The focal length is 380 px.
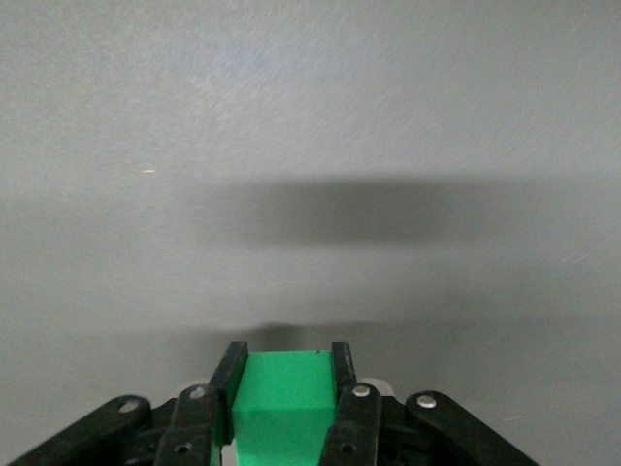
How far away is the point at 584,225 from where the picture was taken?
16.8cm

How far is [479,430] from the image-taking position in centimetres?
9.7

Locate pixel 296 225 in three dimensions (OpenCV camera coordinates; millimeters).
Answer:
(-8, -5, 170)

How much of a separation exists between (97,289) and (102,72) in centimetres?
9.7

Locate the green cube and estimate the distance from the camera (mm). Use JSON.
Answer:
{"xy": [281, 404], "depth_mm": 125}

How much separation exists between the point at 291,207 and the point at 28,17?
130 millimetres

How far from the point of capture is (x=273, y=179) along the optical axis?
165 millimetres

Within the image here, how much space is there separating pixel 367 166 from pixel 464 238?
0.055 metres

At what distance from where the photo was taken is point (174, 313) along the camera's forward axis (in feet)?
0.590

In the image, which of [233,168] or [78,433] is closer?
[78,433]

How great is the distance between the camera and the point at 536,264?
0.565ft

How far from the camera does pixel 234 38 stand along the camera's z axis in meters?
0.152

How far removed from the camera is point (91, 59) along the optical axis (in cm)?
15.5

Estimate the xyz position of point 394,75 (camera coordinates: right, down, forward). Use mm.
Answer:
(33, -67, 155)

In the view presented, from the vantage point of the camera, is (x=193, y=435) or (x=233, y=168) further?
(x=233, y=168)

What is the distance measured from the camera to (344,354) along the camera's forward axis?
0.476 ft

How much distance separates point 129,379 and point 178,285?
0.189ft
